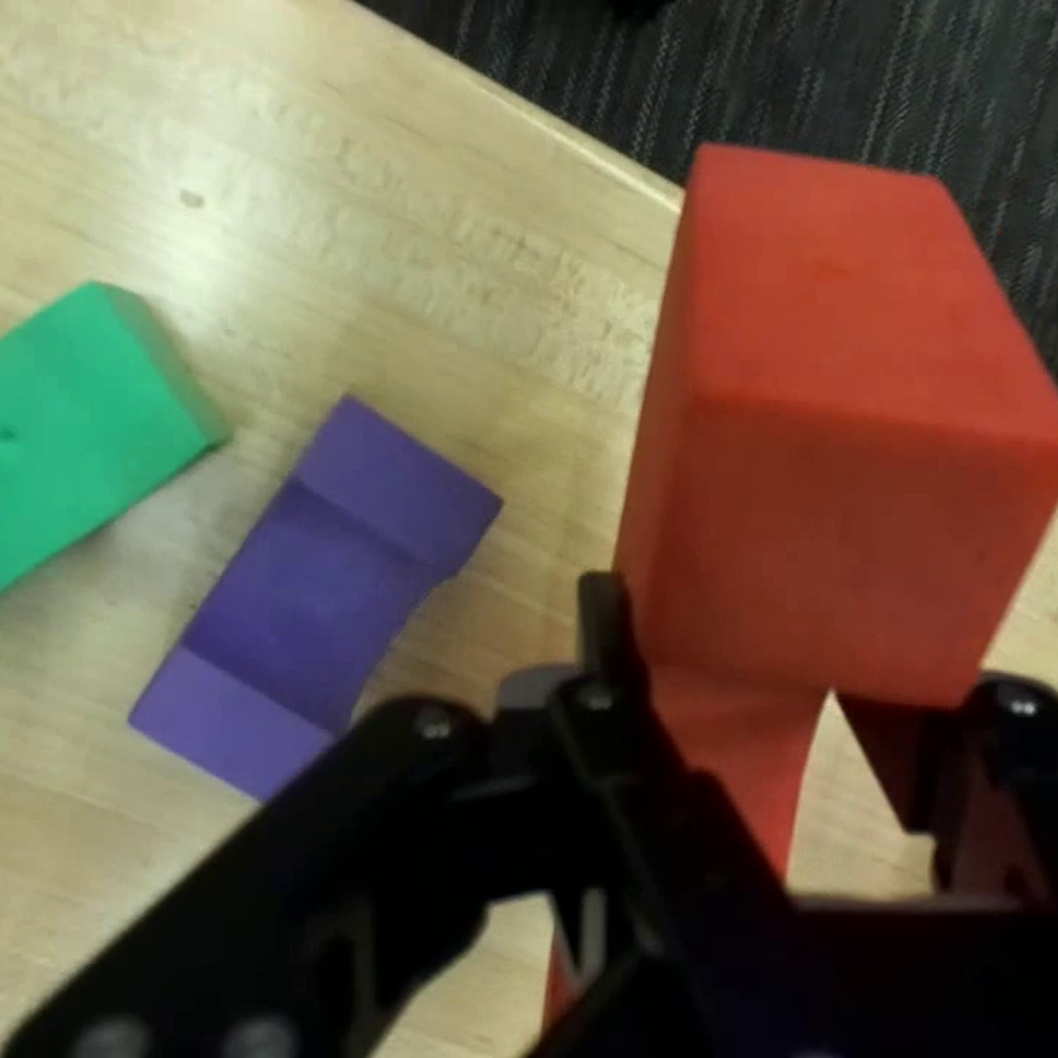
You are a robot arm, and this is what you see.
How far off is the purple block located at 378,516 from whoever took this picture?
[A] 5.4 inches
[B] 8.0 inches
B

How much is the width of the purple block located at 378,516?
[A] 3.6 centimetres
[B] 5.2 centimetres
A

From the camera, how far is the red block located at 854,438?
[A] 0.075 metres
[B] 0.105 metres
B

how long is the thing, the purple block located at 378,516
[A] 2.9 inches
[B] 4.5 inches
A

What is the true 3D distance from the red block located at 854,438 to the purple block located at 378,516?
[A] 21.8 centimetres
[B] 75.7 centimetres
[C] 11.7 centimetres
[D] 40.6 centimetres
C

